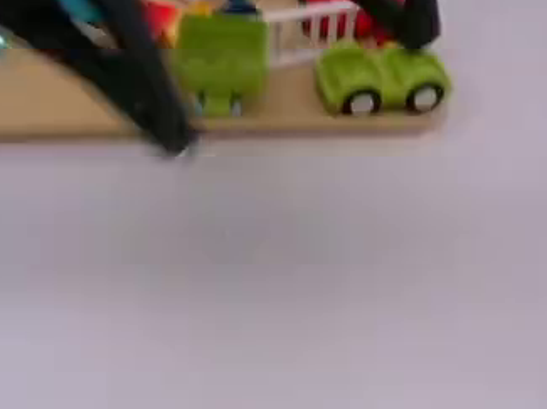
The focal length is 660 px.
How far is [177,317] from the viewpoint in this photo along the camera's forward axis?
1.166 ft

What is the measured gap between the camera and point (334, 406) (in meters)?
0.325

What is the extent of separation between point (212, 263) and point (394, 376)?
0.120 meters

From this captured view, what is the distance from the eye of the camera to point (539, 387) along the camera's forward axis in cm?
34.0

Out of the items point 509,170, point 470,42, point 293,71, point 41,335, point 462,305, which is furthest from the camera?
point 470,42

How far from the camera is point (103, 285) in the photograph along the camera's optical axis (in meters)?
0.367

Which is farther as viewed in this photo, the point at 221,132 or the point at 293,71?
the point at 293,71

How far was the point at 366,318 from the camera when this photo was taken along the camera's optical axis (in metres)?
0.363

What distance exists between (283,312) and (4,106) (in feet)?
0.839

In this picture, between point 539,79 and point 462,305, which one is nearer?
point 462,305

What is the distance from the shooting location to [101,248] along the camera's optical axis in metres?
0.385

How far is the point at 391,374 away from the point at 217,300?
10.1 centimetres

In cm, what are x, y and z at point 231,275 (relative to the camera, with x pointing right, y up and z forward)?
(-2.4, -4.1, 37.8)

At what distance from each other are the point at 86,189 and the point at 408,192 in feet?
0.682

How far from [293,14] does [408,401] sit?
0.299 metres

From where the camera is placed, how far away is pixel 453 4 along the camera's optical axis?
2.043 feet

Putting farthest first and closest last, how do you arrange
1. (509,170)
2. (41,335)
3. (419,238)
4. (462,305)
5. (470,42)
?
(470,42)
(509,170)
(419,238)
(462,305)
(41,335)

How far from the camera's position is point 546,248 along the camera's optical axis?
41.0 centimetres

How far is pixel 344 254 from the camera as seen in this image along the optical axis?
39.5cm

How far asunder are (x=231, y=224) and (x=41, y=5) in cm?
23.7

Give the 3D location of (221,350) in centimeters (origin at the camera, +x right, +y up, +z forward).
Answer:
(-2.7, -7.6, 34.3)

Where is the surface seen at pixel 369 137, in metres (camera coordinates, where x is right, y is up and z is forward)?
(0.068, 0.048, 0.474)
